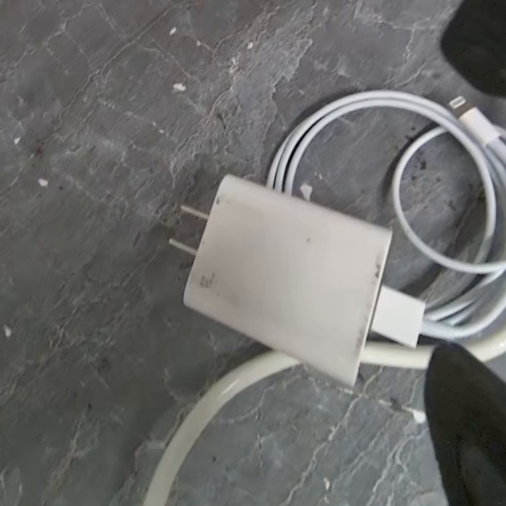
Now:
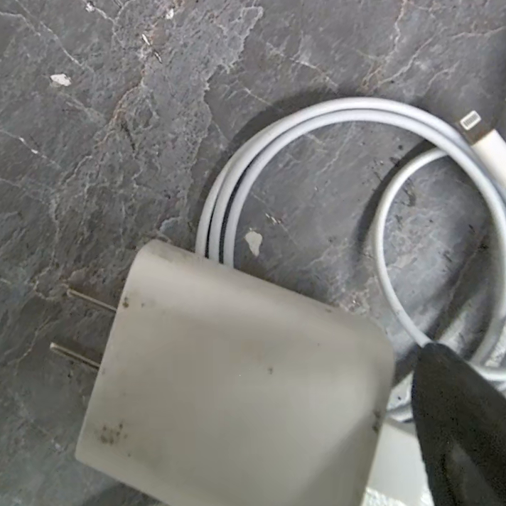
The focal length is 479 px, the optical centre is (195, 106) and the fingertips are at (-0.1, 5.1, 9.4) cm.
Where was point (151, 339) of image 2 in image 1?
[231, 222]
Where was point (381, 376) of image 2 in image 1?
[382, 248]
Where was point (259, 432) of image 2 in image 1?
[301, 281]
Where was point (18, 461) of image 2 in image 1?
[142, 332]
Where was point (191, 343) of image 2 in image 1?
[256, 223]
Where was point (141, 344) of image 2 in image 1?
[225, 226]
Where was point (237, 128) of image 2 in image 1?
[294, 116]
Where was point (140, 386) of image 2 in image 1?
[225, 251]
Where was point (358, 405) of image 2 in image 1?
[368, 265]
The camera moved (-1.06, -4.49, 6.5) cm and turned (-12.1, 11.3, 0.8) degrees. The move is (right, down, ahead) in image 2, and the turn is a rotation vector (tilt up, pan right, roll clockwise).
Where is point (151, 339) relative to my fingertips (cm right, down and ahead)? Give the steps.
Same point in image 1: (231, 222)
Lens distortion: small
Without the rotation = (231, 222) rotated by (12.1, -11.3, -0.8) degrees = (137, 119)
Parallax in y = 119 - 339 = -220 px
Pixels from centre = 119 - 106 = 13 px
Depth = (focal length * move down - pixels from centre * move ahead) / parallax = (479 * (-4.49) - 13 * 6.5) / (-220) = (-2150.71 - 84.5) / (-220) = -2235.21 / (-220) = 10.2 cm
Right of the camera ≈ -0.9 cm
Down from the camera ≈ 4.6 cm
From the fingertips = (right, down, depth) - fingertips = (-0.9, 4.6, 10.2) - (-0.1, 5.1, 9.4) = (-0.8, -0.5, 0.8) cm
Between the fingers? maybe
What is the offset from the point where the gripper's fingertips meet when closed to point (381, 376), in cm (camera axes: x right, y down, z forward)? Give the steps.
Same point in image 1: (382, 248)
Lens distortion: small
Without the rotation = (382, 248) rotated by (12.1, -11.3, -0.8) degrees = (276, 136)
Parallax in y = 136 - 376 = -240 px
Pixels from centre = 136 - 106 = 30 px
Depth = (focal length * move down - pixels from centre * move ahead) / parallax = (479 * (-4.49) - 30 * 6.5) / (-240) = (-2150.71 - 195) / (-240) = -2345.71 / (-240) = 9.8 cm
Right of the camera ≈ 3.8 cm
Down from the camera ≈ 5.2 cm
From the fingertips = (right, down, depth) - fingertips = (3.8, 5.2, 9.8) - (-0.1, 5.1, 9.4) = (3.9, 0.1, 0.4) cm
Between the fingers? maybe
